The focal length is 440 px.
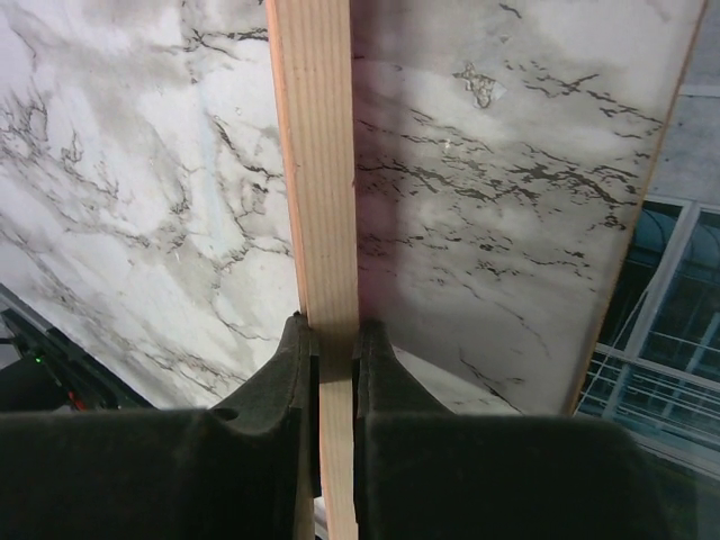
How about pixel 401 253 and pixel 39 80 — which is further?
pixel 39 80

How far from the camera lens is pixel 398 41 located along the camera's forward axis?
0.102m

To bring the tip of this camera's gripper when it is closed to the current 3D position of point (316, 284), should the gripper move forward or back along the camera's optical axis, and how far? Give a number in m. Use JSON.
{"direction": "back", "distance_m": 0.029}

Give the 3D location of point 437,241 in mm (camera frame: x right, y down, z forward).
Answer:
(20, -9, 122)

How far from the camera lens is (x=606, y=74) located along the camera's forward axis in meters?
0.082

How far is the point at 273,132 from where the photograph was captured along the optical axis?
13.7cm

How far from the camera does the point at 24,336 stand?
1.510 feet

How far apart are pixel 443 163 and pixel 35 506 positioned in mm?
100

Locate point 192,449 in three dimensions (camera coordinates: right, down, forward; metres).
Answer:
(-0.012, 0.013, 0.032)

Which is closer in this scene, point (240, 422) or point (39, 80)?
point (240, 422)

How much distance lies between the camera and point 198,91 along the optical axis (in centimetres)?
14.8

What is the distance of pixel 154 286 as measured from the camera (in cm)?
23.9

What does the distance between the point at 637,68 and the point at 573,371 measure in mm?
74

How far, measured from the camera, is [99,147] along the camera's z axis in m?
0.203

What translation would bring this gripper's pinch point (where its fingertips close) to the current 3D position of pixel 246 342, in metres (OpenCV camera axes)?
(-0.049, 0.014, 0.060)

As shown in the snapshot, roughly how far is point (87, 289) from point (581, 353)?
0.314 meters

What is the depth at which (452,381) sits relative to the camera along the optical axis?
0.144 meters

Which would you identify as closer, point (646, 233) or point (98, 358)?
point (646, 233)

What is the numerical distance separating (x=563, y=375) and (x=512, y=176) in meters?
0.056

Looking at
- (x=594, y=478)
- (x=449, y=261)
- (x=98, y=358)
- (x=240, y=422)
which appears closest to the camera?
(x=594, y=478)

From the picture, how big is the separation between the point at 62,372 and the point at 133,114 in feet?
1.198

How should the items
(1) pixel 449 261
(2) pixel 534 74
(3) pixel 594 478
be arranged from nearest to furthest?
1. (3) pixel 594 478
2. (2) pixel 534 74
3. (1) pixel 449 261

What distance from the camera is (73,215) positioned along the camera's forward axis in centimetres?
25.7

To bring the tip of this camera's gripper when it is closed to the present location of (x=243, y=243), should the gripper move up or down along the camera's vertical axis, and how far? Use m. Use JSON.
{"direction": "up", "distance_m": 0.031}

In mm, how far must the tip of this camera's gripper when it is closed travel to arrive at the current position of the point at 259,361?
80

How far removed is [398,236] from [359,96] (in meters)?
0.040

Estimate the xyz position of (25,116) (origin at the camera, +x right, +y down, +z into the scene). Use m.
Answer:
(-0.179, -0.083, 0.232)
